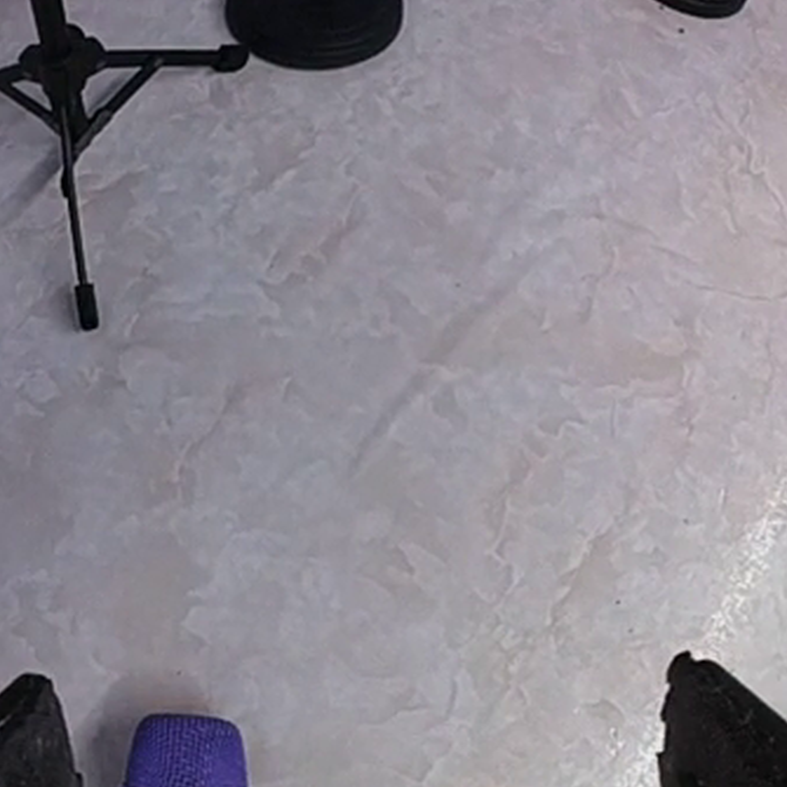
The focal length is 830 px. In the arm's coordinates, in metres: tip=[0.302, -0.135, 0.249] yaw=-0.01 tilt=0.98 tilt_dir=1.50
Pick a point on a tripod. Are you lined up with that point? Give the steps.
Tripod: pixel (62, 59)
Spot straight below the gripper: (314, 735)
Offset right in the image: about -0.122 m
Offset up in the image: about 0.279 m
Image right, in the arm's axes = (cos(yaw), sin(yaw)) = (cos(-0.01), sin(-0.01)) = (1.000, -0.010)
Image up, in the arm's axes = (-sin(yaw), cos(yaw)) = (0.010, 1.000)
Move = offset right * image right + offset up * image up = -0.122 * (1.000, -0.010) + 0.279 * (0.010, 1.000) = (-0.119, 0.280) m
Goal = tip + move = (0.302, -0.135) + (-0.119, 0.280) = (0.183, 0.145) m
Distance to move = sqrt((-0.119)^2 + 0.280^2) = 0.304 m
Lined up (within 0.02 m)? 0.304 >= 0.02, so no
